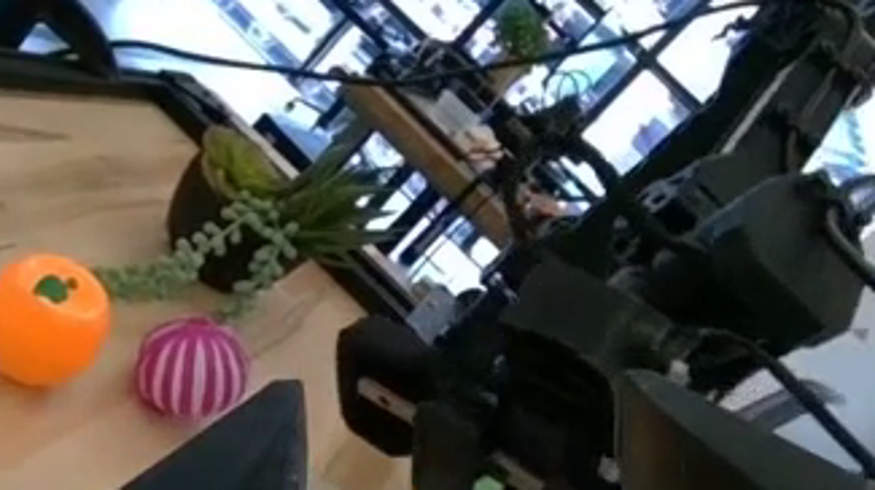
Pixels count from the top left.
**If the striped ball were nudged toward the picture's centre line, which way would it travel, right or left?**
Right.

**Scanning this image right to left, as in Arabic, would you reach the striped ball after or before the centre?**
After.

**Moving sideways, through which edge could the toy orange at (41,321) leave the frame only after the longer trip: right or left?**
Right.

